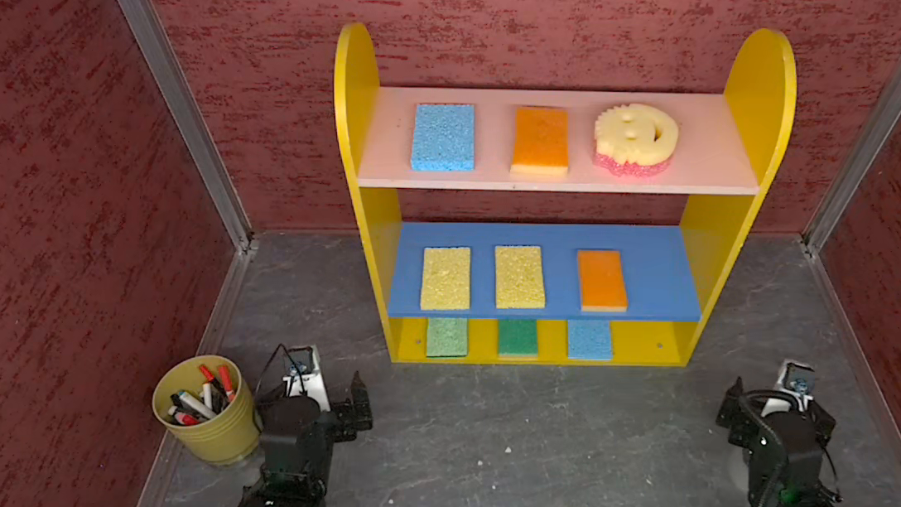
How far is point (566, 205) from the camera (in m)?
1.215
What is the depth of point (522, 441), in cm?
95.0
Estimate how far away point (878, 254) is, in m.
1.088
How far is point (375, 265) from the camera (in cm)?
84.6
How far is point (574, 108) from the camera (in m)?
0.831
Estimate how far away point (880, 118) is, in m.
1.035
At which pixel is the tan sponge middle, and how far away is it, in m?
(602, 275), 0.970 m
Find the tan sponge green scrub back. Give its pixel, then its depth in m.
(518, 337), 1.044 m
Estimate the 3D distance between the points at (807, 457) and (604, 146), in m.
0.416
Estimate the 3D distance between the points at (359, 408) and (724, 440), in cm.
57.7
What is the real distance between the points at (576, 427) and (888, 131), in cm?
75.7
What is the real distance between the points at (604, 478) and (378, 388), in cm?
39.6
